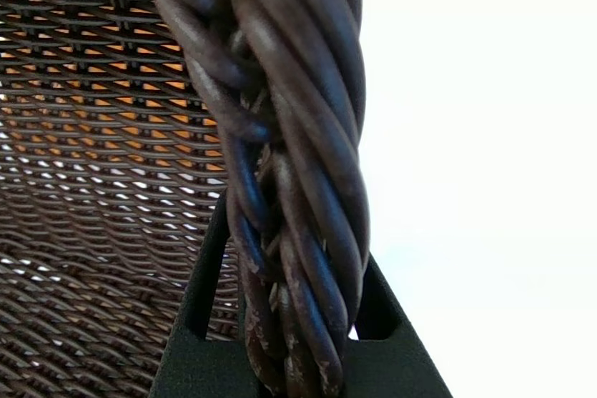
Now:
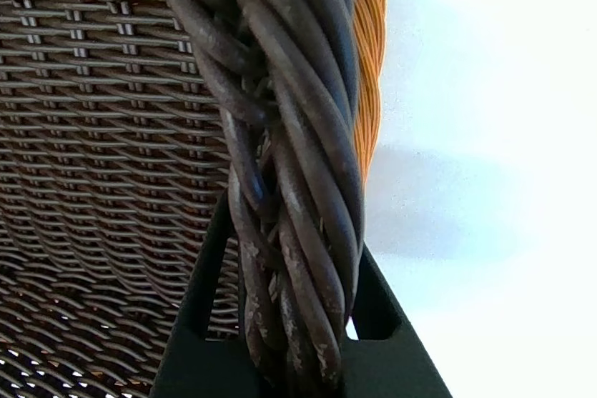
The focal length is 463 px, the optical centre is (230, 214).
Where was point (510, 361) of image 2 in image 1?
[382, 245]
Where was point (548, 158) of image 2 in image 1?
[398, 110]
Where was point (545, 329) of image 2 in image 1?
[401, 219]
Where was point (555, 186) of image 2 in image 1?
[402, 126]
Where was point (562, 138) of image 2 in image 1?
[404, 99]
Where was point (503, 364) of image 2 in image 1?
[378, 247]
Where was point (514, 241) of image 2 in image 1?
[382, 160]
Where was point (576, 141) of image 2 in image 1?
[410, 101]
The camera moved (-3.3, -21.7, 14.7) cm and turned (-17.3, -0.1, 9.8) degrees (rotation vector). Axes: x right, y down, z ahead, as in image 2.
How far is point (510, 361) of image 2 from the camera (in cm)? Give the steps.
Match in image 1: (382, 245)
Lens distortion: small
With the camera's turn undone = (382, 245) rotated by (17.3, 0.1, -9.8) degrees = (379, 76)
Parallax in y = 76 - 361 = -285 px
Pixels from centre = 76 - 214 = -138 px
Depth = (focal length * move down - pixels from centre * move ahead) / parallax = (463 * (-21.7) - (-138) * 14.7) / (-285) = (-10047.1 - (-2028.6)) / (-285) = -8018.5 / (-285) = 28.1 cm
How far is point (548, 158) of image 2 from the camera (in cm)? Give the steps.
Match in image 1: (398, 110)
Lens distortion: small
With the camera's turn undone = (398, 110) rotated by (17.3, 0.1, -9.8) degrees = (386, -85)
Parallax in y = -85 - 158 = -243 px
Pixels from centre = -85 - 214 = -299 px
Depth = (focal length * move down - pixels from centre * move ahead) / parallax = (463 * (-21.7) - (-299) * 14.7) / (-243) = (-10047.1 - (-4395.3)) / (-243) = -5651.8 / (-243) = 23.3 cm
